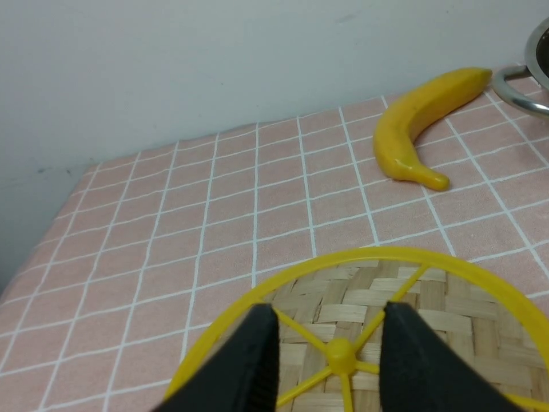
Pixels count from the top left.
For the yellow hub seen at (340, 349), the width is fourteen millimetres.
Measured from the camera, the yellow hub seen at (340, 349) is two hundred fifty-six millimetres away.
